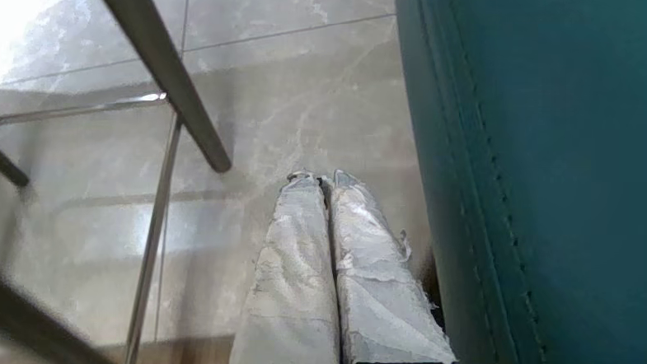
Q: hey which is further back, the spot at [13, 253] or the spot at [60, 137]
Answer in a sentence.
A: That's the spot at [60, 137].
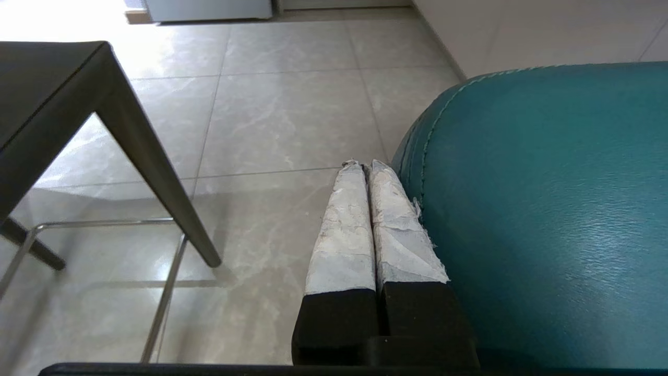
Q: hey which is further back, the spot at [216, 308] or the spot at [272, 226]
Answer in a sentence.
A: That's the spot at [272, 226].
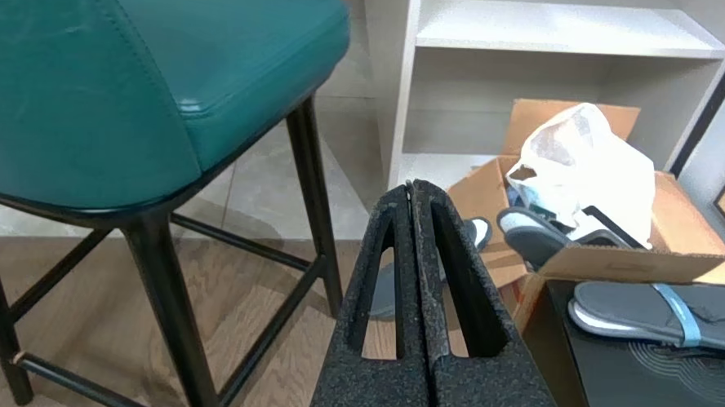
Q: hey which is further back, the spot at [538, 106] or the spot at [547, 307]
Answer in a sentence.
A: That's the spot at [538, 106].
